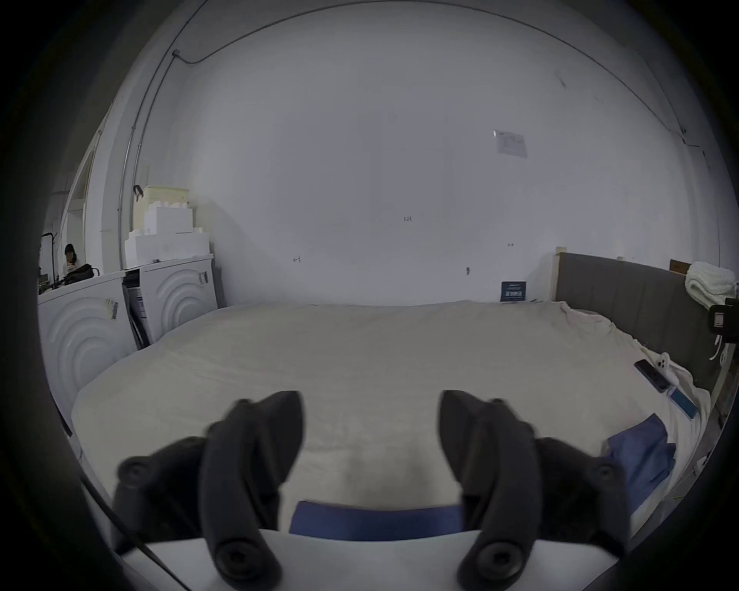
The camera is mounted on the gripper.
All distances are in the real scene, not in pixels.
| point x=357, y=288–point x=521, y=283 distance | 98.2 cm |
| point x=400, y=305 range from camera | 121.2 cm |
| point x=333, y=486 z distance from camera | 23.1 cm |
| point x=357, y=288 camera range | 121.9 cm |
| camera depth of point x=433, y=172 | 102.8 cm |
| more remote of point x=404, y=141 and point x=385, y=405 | Point x=404, y=141 |
